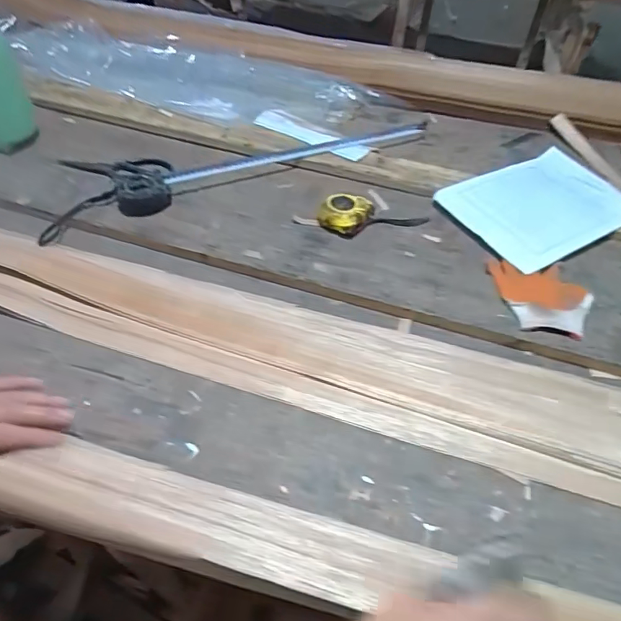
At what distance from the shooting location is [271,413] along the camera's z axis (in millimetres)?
555

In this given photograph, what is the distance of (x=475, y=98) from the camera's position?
41.71 inches

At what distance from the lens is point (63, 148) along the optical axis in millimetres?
982

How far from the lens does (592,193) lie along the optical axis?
0.854m

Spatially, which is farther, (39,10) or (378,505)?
(39,10)

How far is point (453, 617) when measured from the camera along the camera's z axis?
0.360 metres

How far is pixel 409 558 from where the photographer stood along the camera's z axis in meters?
0.429

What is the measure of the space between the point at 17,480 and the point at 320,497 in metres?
0.286

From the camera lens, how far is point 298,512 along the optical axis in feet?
1.487

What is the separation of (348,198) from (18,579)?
3.649 ft

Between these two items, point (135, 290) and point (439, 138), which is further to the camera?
point (439, 138)

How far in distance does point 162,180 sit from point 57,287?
9.28 inches

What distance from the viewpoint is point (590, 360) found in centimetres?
61.0

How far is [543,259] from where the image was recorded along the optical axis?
0.724 meters

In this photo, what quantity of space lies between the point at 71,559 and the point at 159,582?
288 millimetres

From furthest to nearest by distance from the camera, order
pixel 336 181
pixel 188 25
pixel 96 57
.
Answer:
pixel 188 25 → pixel 96 57 → pixel 336 181

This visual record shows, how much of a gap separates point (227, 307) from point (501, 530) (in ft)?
1.330

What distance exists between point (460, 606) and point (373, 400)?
234 millimetres

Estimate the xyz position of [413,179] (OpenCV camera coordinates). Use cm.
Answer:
(17.7, -22.6, 85.5)

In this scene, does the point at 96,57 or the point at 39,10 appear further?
the point at 39,10

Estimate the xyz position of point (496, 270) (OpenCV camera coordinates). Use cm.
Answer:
(26.8, -5.8, 71.4)

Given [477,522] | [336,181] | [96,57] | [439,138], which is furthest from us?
[96,57]

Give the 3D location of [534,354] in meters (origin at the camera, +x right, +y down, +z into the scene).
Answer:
(0.281, 0.055, 0.622)
